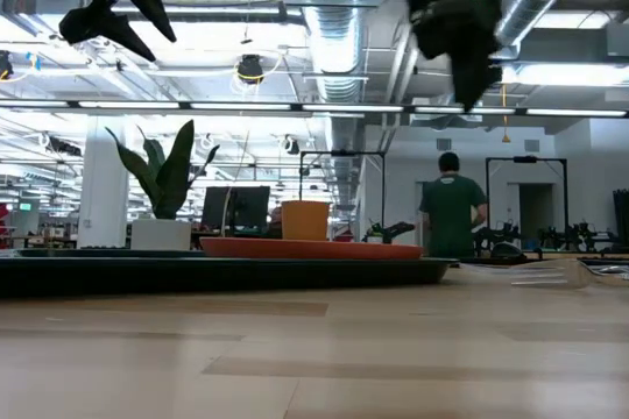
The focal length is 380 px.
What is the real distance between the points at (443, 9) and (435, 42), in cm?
9.7
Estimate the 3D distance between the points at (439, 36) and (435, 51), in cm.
3.3
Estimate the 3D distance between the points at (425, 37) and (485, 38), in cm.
9.5
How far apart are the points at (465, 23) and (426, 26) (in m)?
0.063
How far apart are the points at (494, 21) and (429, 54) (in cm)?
9.8
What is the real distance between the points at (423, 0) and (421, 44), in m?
0.069
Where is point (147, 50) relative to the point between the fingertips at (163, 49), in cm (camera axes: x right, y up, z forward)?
-2.4, 0.0, 0.3
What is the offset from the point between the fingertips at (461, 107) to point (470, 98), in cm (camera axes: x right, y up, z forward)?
1.7, 1.8, 1.9
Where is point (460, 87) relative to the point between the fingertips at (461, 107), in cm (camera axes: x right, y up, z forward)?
-0.9, 1.8, -2.6
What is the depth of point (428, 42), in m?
0.532
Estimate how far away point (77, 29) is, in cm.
49.8
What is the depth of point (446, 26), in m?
0.503
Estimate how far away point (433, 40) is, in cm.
52.8
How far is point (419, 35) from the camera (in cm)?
52.7
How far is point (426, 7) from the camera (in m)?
0.507
